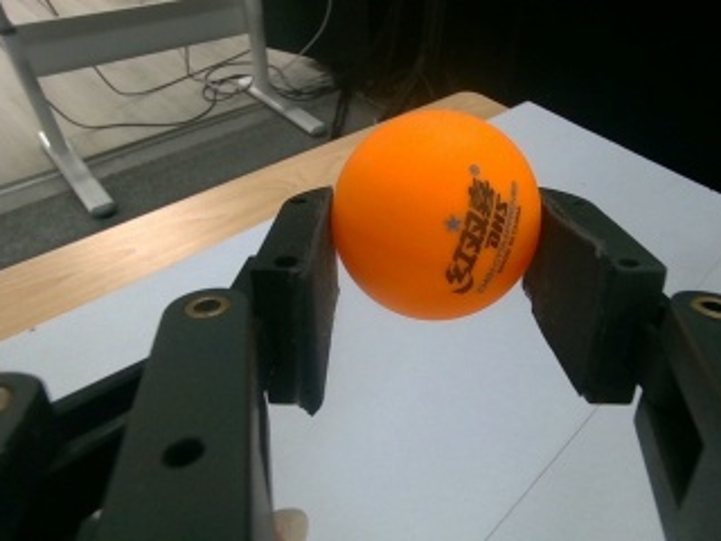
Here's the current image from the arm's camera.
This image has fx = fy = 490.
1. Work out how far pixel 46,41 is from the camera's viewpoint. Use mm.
1439mm.
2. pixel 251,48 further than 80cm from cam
Yes.
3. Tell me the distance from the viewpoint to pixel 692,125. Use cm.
107.5cm.
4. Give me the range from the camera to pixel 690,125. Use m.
1.078m.
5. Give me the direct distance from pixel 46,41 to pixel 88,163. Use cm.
38.0cm.
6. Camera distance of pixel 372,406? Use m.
0.311m.
